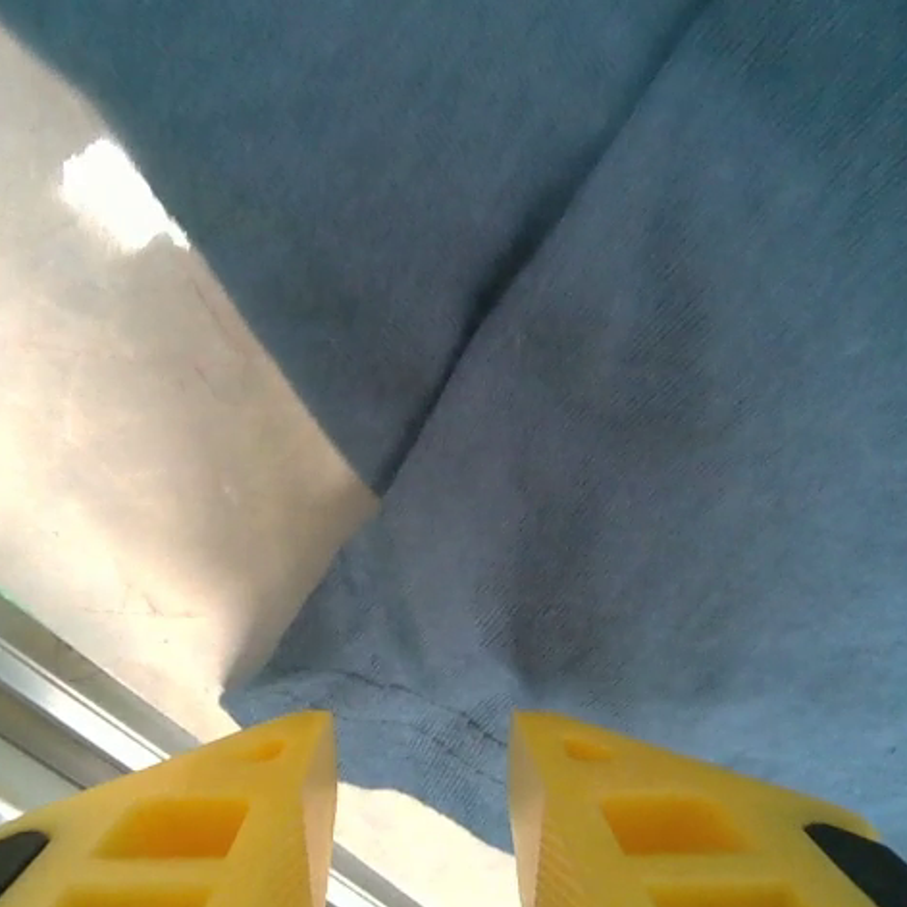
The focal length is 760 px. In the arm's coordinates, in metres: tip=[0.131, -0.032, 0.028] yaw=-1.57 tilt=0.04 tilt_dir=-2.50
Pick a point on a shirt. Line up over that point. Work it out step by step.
Shirt: pixel (734, 386)
Going straight down, the gripper lands at: (417, 667)
Gap right in the picture ≈ 0.038 m
Gap up in the picture ≈ 0.041 m
Picture right, in the arm's axes = (cos(yaw), sin(yaw)) = (cos(-1.57), sin(-1.57)) = (0.001, -1.000)
Picture up, in the arm's axes = (-sin(yaw), cos(yaw)) = (1.000, 0.001)
Move = gap right * picture right + gap up * picture up = 0.038 * (0.001, -1.000) + 0.041 * (1.000, 0.001) = (0.041, -0.038) m
Goal = tip + move = (0.131, -0.032) + (0.041, -0.038) = (0.172, -0.070) m
Distance to move = sqrt(0.041^2 + (-0.038)^2) = 0.056 m
Lined up before moving (within 0.02 m)? 0.056 >= 0.02, so no
